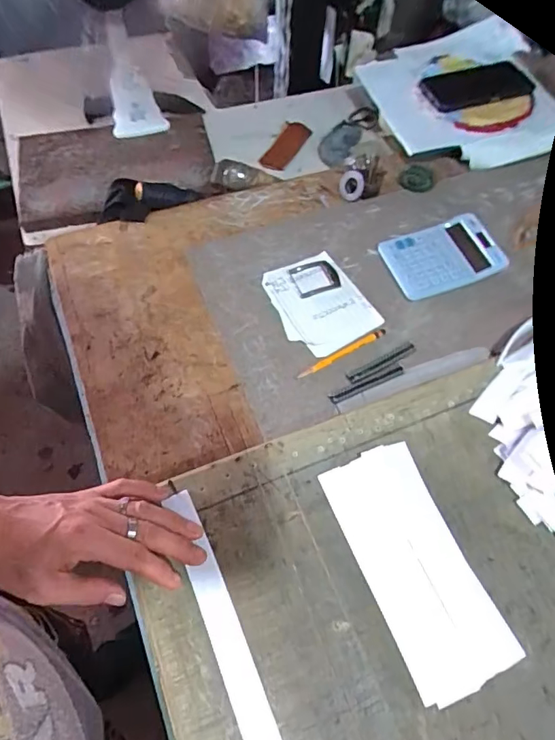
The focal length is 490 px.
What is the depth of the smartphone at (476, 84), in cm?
74.8
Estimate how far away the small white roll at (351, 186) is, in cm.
68.0
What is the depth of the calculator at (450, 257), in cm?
61.9
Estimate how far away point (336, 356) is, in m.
0.549
